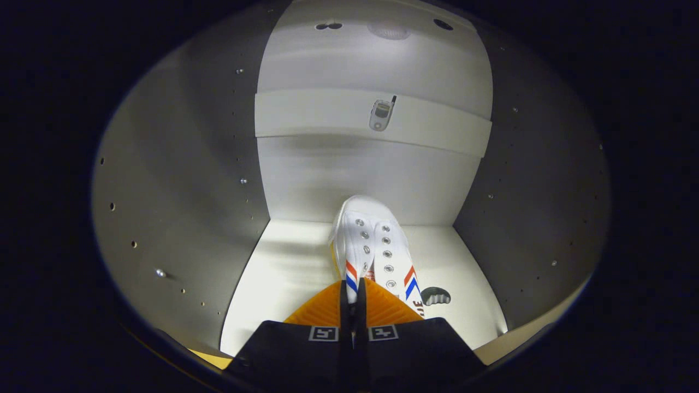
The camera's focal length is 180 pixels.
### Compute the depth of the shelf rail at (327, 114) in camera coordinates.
19.9 cm

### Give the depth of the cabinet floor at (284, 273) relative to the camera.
20.0 cm

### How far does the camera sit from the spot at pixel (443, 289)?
19.1 cm

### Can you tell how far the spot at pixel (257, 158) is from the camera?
22.5 cm

